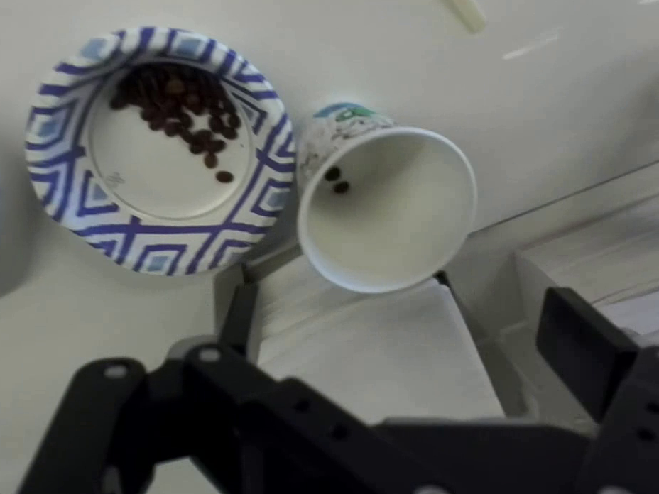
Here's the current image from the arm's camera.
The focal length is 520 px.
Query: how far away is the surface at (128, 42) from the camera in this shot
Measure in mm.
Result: 261 mm
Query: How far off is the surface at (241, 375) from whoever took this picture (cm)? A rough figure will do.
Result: 10 cm
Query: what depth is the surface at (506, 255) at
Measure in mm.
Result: 424 mm
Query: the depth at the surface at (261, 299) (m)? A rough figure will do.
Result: 0.36 m
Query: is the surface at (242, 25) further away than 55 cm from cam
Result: no
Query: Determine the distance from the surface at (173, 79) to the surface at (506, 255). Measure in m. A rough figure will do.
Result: 0.28 m
